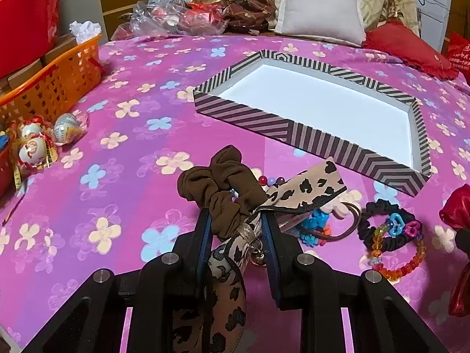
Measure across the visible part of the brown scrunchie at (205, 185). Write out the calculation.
Real size ≈ 4.0 cm
Edge pixels: (203, 166), (247, 217)
Apparent size = sqrt((247 - 203)^2 + (217 - 166)^2) = 67 px
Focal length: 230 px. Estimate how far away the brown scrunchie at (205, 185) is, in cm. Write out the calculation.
Distance = focal length * real size / apparent size = 230 * 4.0 / 67 = 13.7 cm
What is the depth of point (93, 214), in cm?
20.7
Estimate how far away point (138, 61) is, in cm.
52.3
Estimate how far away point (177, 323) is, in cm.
7.2
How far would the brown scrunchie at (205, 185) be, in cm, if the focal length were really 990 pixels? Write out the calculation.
Distance = focal length * real size / apparent size = 990 * 4.0 / 67 = 59.1 cm
